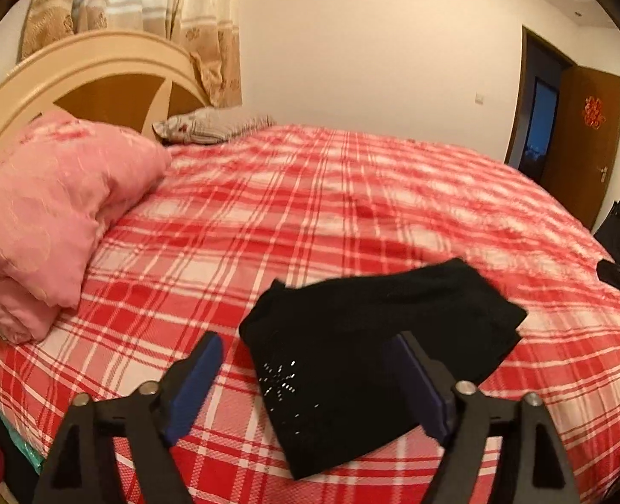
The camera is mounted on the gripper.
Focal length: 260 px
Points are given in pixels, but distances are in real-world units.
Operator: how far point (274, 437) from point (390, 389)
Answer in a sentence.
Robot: Measured in 3D, the distance from point (274, 437) to point (390, 389) is 105 millimeters.
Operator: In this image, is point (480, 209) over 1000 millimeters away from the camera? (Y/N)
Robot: N
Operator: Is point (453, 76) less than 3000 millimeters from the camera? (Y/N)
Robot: Y
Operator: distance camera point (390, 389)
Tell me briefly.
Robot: The distance between the lens and point (390, 389) is 192 millimeters.
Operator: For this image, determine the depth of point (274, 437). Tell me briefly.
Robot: The distance between the lens and point (274, 437) is 172 millimeters.
